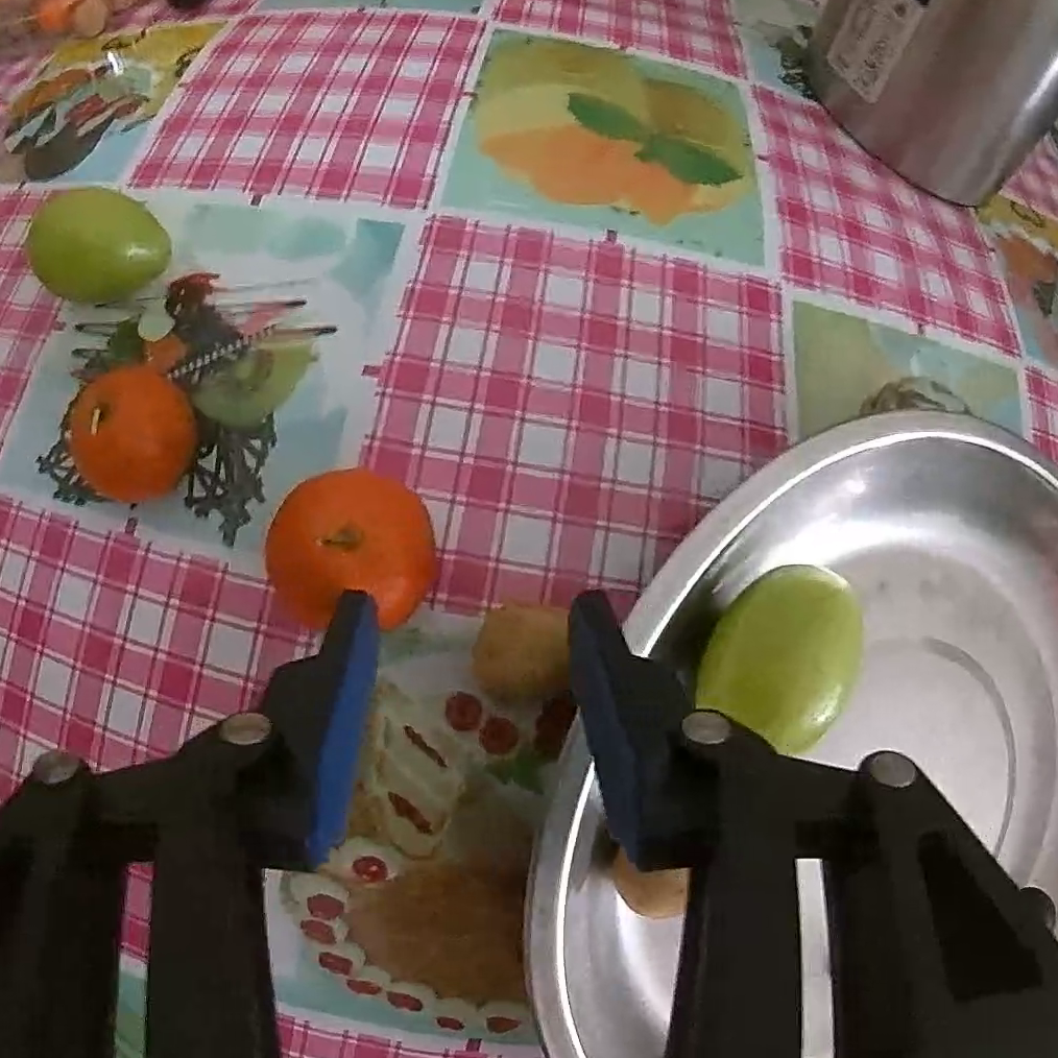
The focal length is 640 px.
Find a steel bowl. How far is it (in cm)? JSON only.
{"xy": [941, 691], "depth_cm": 14.7}
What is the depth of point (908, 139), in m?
0.208
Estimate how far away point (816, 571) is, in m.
0.135
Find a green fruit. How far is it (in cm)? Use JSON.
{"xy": [785, 652], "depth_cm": 12.2}
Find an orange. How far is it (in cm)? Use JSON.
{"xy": [351, 530], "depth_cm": 13.2}
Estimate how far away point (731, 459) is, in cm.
17.2
